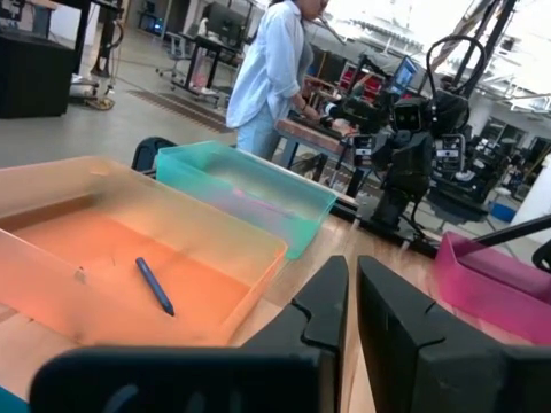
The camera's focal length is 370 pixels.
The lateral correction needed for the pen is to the left.
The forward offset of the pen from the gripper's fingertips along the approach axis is 0.233 meters.
